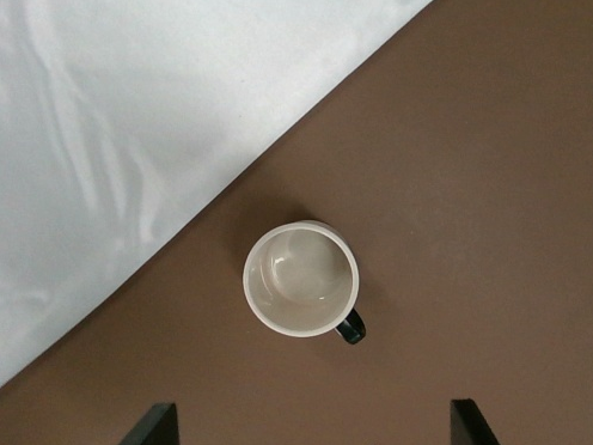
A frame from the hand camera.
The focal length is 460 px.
how far ahead of the gripper tips is the cup at (301, 273) along its axis
I need it in cm. Answer: ~30.1cm
Figure out whether the cup at (301, 273) lies left or right of the hand. Answer: left
